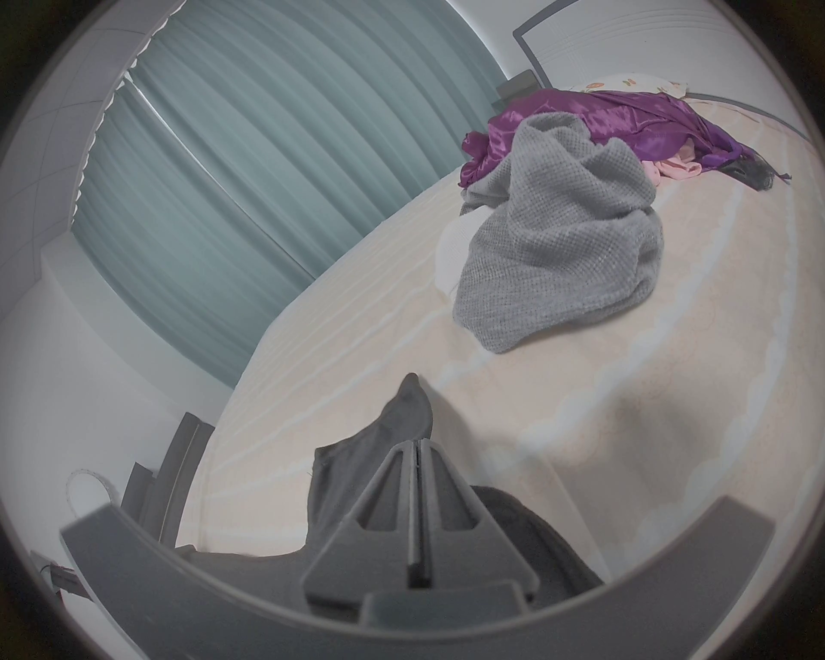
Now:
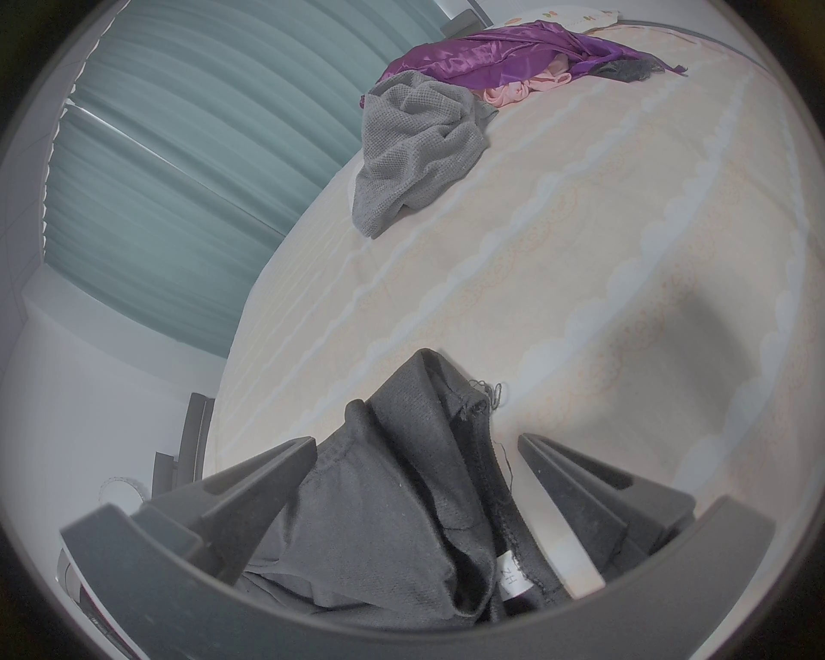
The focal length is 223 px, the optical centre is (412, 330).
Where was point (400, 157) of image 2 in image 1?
[592, 245]
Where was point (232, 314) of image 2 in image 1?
[245, 344]
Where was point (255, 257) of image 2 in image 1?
[281, 293]
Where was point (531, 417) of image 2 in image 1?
out of view
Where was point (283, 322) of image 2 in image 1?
[313, 418]
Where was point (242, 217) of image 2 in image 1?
[275, 250]
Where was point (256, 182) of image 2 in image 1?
[296, 217]
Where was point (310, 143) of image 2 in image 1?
[357, 188]
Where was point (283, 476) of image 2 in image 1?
on the gripper
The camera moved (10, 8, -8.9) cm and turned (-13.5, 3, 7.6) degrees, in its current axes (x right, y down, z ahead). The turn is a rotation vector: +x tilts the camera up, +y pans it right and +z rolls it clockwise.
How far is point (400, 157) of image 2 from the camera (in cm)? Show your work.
In image 1: (592, 245)
Lens distortion: too large to triangulate
Depth ~ 18.0 cm
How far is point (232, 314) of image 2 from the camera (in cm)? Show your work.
In image 1: (245, 344)
Lens distortion: too large to triangulate
Depth ~ 164.5 cm
